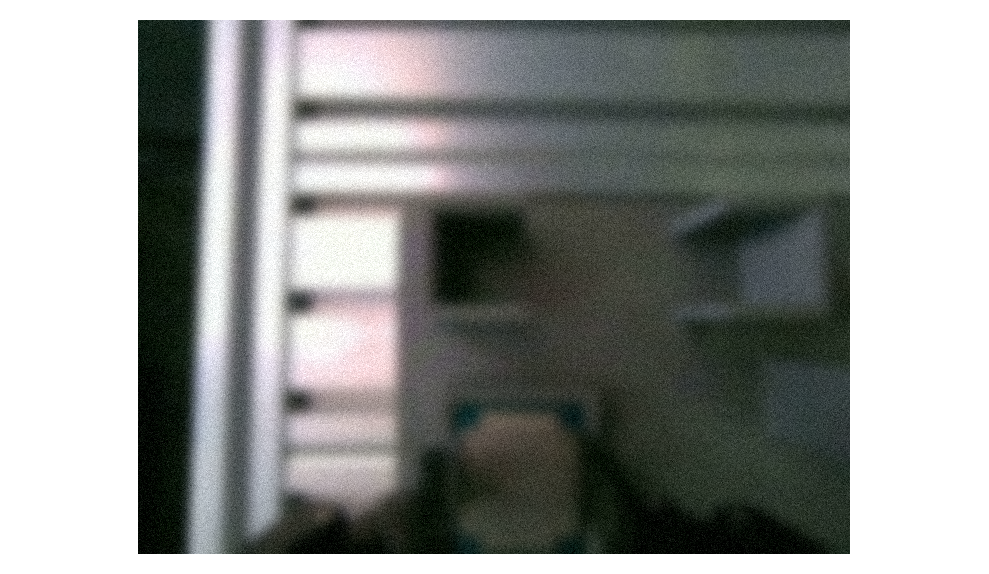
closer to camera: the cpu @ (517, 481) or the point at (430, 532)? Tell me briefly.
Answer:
It looks like the point at (430, 532) is nearer.
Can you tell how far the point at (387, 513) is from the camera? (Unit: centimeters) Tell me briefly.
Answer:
It's about 10.2 centimetres away.
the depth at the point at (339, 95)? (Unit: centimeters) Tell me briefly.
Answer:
Maybe 18.3 centimetres.
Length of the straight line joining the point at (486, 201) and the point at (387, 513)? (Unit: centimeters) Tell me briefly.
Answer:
I get 9.0 centimetres.
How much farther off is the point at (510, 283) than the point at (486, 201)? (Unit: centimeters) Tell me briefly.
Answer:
It's 3.6 centimetres farther away.
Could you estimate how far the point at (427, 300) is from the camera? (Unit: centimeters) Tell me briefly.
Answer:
Estimated at 13.2 centimetres.
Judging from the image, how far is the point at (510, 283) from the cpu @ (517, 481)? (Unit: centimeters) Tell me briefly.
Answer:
Around 7.2 centimetres.
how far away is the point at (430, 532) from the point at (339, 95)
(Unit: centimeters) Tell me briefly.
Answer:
Estimated: 16.8 centimetres.
